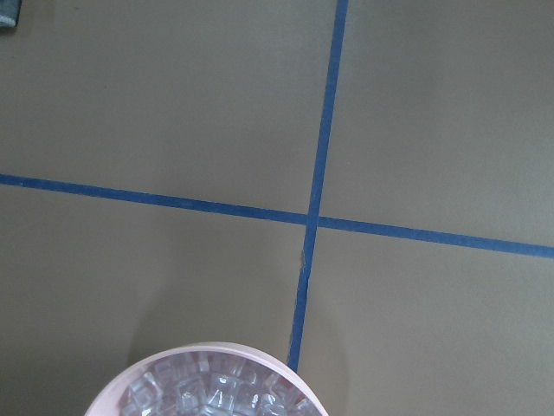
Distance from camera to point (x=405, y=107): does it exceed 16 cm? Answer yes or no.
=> Yes.
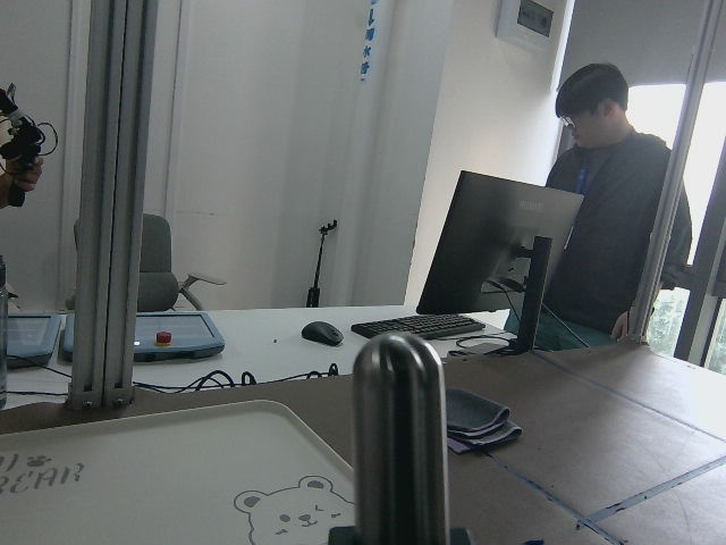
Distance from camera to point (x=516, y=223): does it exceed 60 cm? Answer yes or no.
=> Yes.
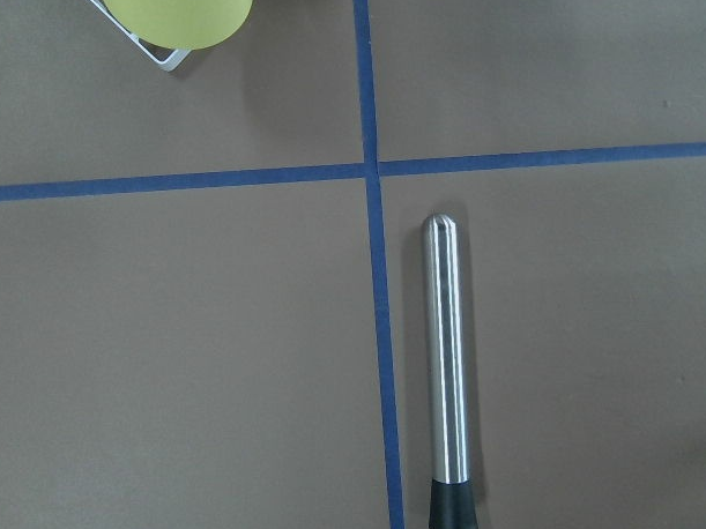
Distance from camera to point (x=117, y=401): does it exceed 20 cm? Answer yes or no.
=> Yes.
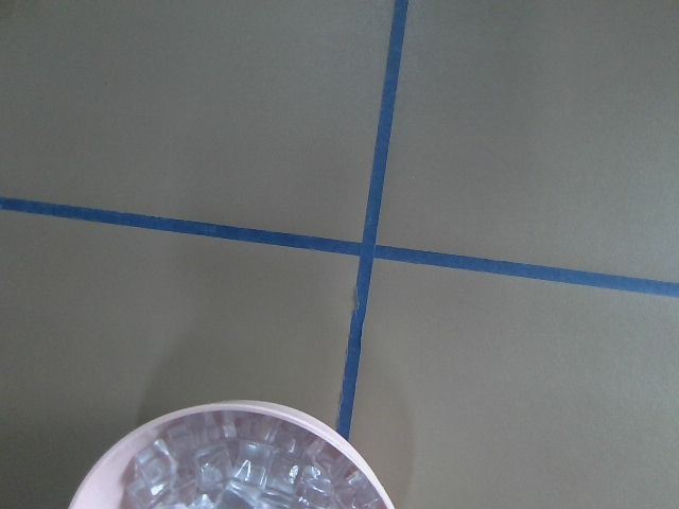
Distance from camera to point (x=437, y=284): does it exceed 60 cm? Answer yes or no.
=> No.
